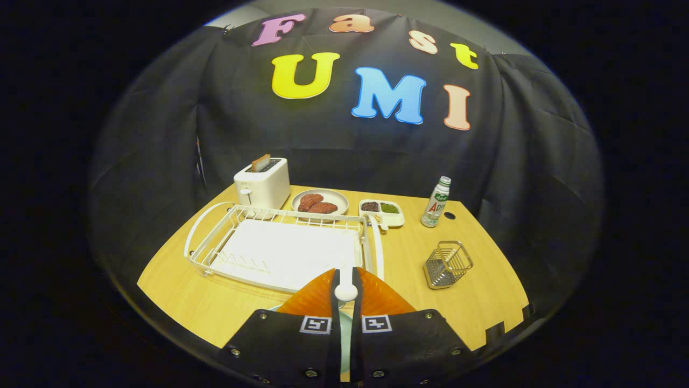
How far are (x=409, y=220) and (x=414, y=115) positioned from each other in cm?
58.1

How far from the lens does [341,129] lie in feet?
2.459

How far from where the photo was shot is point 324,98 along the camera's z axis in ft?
2.191

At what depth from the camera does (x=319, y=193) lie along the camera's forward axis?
701 mm

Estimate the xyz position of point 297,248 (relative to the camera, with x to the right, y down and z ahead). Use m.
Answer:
(-0.135, 0.141, 0.432)

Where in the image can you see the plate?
[344, 323]

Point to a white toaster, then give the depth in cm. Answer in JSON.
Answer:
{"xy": [262, 184], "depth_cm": 45.8}

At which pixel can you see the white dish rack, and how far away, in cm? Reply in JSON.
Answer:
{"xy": [280, 250], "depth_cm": 41.5}

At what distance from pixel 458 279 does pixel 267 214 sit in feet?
1.863

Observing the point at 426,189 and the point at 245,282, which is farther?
the point at 426,189

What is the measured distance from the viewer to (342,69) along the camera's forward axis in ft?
1.959

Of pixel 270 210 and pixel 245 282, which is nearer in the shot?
pixel 245 282

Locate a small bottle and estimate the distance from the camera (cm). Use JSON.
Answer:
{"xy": [436, 202], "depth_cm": 53.3}

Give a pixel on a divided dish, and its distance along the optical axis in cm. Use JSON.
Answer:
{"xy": [382, 211], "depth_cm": 62.6}

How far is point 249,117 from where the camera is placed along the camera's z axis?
66.1 cm

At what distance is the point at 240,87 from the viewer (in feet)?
1.850

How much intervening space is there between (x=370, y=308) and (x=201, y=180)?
110.6cm

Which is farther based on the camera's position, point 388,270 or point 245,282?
point 388,270

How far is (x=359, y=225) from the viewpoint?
0.521 meters

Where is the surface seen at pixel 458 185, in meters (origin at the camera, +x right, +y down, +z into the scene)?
(0.660, -0.104, 0.913)

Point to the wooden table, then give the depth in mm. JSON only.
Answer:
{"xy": [473, 302], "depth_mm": 270}

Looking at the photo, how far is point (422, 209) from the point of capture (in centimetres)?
71.4

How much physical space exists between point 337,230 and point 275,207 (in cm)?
22.1
